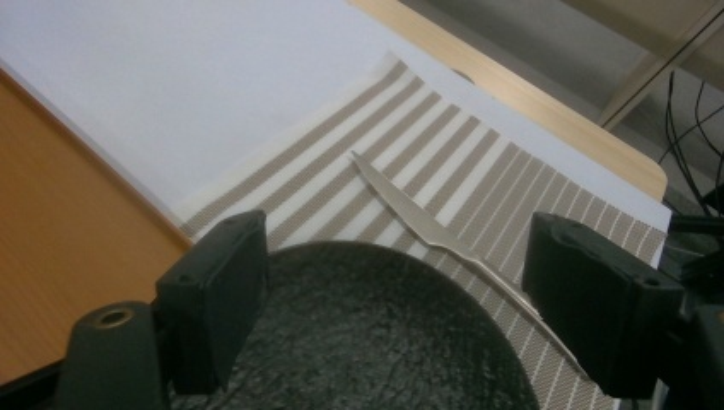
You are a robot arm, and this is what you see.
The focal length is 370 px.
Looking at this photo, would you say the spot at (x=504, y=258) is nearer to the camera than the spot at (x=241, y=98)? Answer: Yes
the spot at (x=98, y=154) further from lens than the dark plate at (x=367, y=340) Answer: Yes
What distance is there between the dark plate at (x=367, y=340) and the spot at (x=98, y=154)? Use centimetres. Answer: 22.8
